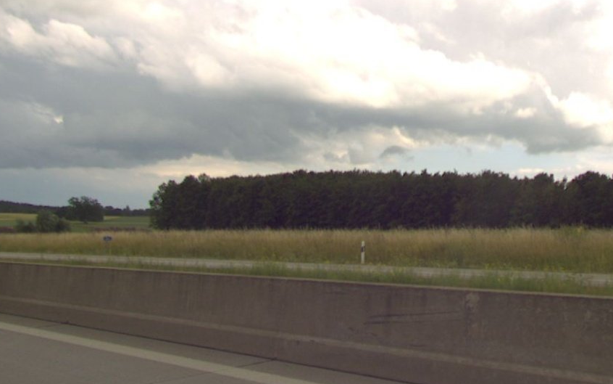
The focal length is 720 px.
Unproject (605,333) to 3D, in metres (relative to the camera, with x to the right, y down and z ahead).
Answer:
(2.35, 1.07, 5.43)

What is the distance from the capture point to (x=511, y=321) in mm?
6111

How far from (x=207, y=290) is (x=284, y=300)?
1.51 meters

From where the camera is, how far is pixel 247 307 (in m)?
8.71

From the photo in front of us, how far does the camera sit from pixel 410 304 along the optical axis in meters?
6.92

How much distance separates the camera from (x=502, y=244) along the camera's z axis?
33430mm

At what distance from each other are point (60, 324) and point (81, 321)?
600mm

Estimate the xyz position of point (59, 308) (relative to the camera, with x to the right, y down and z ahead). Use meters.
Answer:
(-3.95, 1.83, 12.14)

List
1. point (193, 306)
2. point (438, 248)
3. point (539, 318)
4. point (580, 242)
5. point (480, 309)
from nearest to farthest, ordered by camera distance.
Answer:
point (539, 318) < point (480, 309) < point (193, 306) < point (580, 242) < point (438, 248)

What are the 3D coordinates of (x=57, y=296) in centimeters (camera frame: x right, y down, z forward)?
(-403, 167, 1234)

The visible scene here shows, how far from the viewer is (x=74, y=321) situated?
11.6 metres

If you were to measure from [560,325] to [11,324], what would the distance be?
9.36m

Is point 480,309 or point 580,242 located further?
point 580,242

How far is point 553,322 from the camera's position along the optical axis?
5789mm

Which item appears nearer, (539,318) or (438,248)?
(539,318)

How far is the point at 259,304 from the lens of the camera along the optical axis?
861 cm

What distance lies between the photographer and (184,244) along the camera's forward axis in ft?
158

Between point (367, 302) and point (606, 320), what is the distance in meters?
2.54

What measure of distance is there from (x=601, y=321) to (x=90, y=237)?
58953mm

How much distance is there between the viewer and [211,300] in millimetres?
9255

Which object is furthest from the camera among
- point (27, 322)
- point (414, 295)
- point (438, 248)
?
point (438, 248)

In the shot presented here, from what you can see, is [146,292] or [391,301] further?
[146,292]

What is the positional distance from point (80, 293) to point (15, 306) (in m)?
2.20
